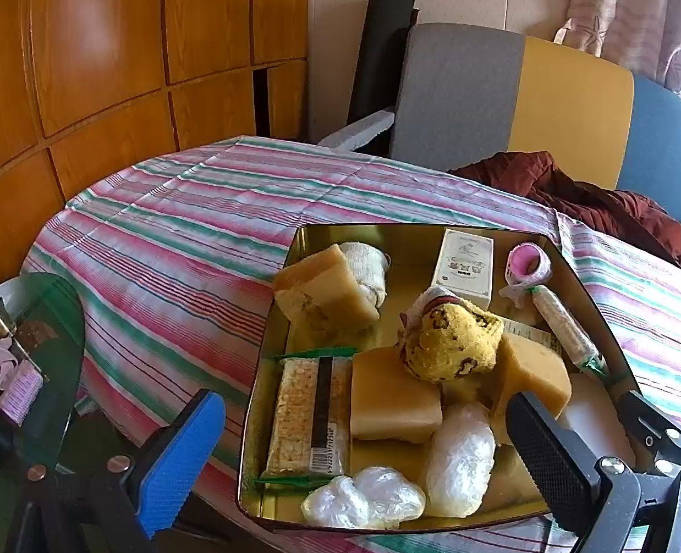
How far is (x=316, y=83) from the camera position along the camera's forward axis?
135.8cm

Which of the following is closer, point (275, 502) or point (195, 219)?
point (275, 502)

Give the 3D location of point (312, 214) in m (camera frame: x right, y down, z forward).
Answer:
(-0.039, -0.086, 0.463)

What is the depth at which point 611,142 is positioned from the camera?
71.9 cm

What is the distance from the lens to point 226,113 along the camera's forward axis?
3.284 ft

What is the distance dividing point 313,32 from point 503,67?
33.69 inches

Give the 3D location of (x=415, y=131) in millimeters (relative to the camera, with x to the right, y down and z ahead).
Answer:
(239, -479, 1021)

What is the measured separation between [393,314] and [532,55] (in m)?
0.994

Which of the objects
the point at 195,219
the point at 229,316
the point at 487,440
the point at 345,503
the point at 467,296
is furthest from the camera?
the point at 195,219

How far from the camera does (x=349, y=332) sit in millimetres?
267

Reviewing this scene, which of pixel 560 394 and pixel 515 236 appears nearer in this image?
pixel 560 394

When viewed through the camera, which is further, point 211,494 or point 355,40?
point 355,40

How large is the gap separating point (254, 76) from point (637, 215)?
4.046ft

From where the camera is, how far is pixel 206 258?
1.289 feet

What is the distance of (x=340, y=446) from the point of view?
7.60 inches

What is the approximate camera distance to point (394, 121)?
3.414 ft

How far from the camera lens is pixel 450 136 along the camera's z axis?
0.974 meters

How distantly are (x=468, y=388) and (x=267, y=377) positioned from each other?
5.47 inches

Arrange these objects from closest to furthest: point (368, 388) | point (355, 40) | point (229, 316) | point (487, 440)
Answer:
point (487, 440)
point (368, 388)
point (229, 316)
point (355, 40)

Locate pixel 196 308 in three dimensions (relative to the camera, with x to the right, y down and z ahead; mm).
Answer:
(-148, 32, 324)

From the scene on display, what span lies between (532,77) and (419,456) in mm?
1066

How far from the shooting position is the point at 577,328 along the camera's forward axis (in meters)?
0.219

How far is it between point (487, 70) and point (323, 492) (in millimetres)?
1115
